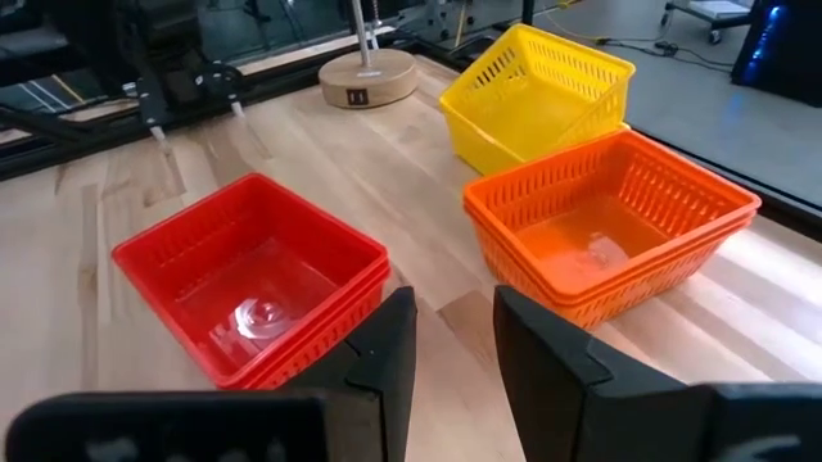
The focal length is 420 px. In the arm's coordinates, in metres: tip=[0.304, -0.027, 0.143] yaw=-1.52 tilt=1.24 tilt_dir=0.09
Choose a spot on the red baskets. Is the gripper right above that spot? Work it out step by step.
Red baskets: at (251, 289)
Going straight down, the gripper lands: below the image
Error right in the image ≈ -0.154 m
Error up in the image ≈ 0.147 m
Image right, in the arm's axes = (cos(yaw), sin(yaw)) = (cos(-1.52), sin(-1.52)) = (0.051, -0.999)
Image up, in the arm's axes = (-sin(yaw), cos(yaw)) = (0.999, 0.051)
Move = error right × image right + error up × image up = -0.154 × (0.051, -0.999) + 0.147 × (0.999, 0.051) = (0.139, 0.161) m
New position = tip + move = (0.304, -0.027) + (0.139, 0.161) = (0.443, 0.134) m
Distance to move = √(0.139² + 0.161²) = 0.213 m
Lined up (within 0.02 m)? 0.213 ≥ 0.02, so no
